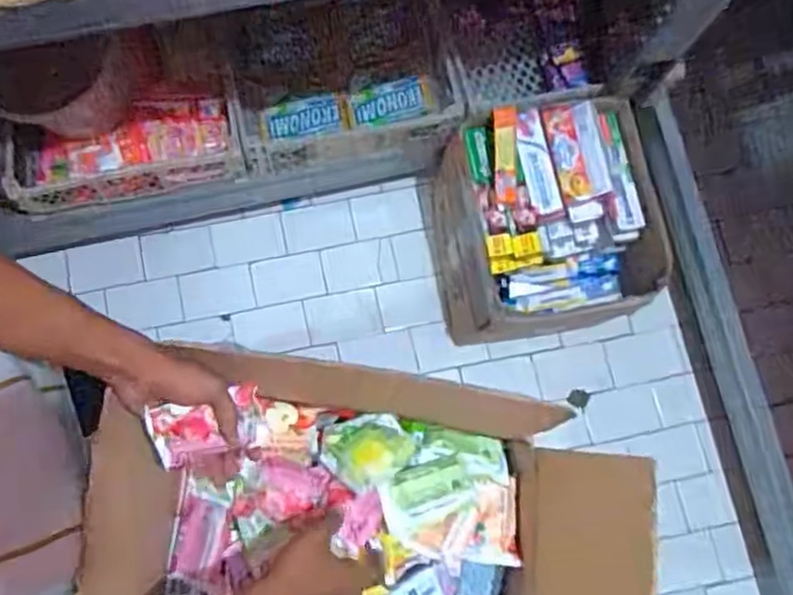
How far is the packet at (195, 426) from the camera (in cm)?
61.1
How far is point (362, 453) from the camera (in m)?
0.732
